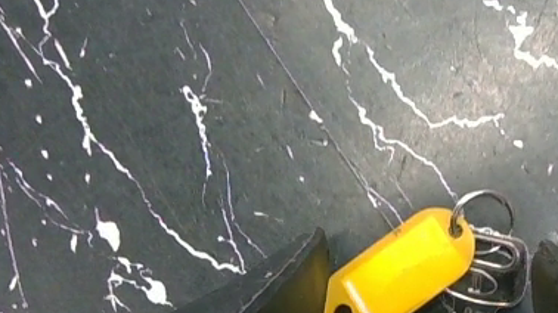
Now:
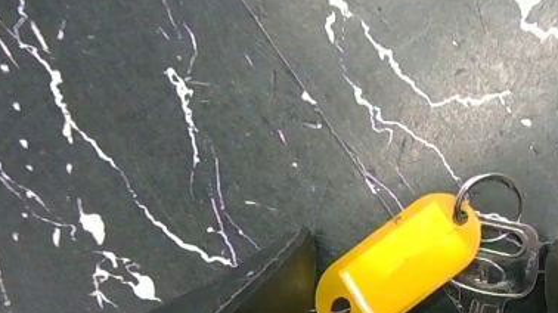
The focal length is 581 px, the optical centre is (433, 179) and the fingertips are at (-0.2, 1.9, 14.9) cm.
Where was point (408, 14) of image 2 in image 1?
[410, 40]
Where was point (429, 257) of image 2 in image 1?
[426, 268]
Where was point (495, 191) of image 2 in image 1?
[488, 207]
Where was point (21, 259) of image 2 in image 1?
[39, 263]
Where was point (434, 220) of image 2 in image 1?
[431, 233]
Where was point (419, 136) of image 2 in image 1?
[419, 154]
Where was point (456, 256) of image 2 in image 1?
[452, 267]
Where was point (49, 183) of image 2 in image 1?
[67, 192]
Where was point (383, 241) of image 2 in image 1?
[383, 252]
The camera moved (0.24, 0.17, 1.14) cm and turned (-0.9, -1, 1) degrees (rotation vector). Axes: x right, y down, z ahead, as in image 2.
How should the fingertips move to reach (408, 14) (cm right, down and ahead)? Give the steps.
In image 1: (410, 40)
Lens distortion: small
Corrected for the turn = (410, 40) rotated by (0.9, 1, -1) degrees = (418, 31)
Disparity in y = 31 - 14 = 17 px
Pixels from centre = 31 - 179 = -148 px
Depth = (focal length · move down - pixels from centre · move ahead) / disparity = (581 · 0.17 - (-148) · 1.14) / 17 = (98.77 - (-168.72)) / 17 = 267.49 / 17 = 15.7 cm
Right of the camera = (x - centre x) · depth / focal length = (408 - 433) · 15.7 / 581 = -0.7 cm
Down from the camera = (y - centre y) · depth / focal length = (14 - 179) · 15.7 / 581 = -4.5 cm
Offset = (right, down, depth) - fingertips = (-0.7, -4.5, 15.7) - (-0.2, 1.9, 14.9) = (-0.5, -6.4, 0.8) cm
Between the fingers? no
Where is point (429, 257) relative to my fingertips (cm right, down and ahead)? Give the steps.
In image 1: (426, 268)
Lens distortion: small, but there's too little parallax to triangulate reliably
Depth by eye ≈ 14.7 cm
Right of the camera = (x - centre x) · depth / focal length = (429 - 433) · 14.7 / 581 = -0.1 cm
Down from the camera = (y - centre y) · depth / focal length = (257 - 179) · 14.7 / 581 = 2.0 cm
Offset = (right, down, depth) - fingertips = (-0.1, 2.0, 14.7) - (-0.2, 1.9, 14.9) = (0.1, 0.1, -0.2) cm
Between the fingers? yes
